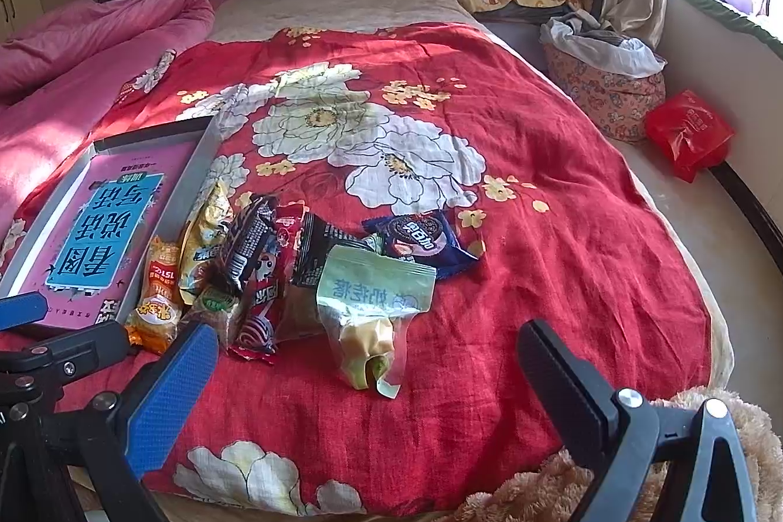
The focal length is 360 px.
Estimate the physical length of the cookie packet at pixel column 368, row 296 from the picture. Report lengths in inches. Number only.
Answer:
3.3
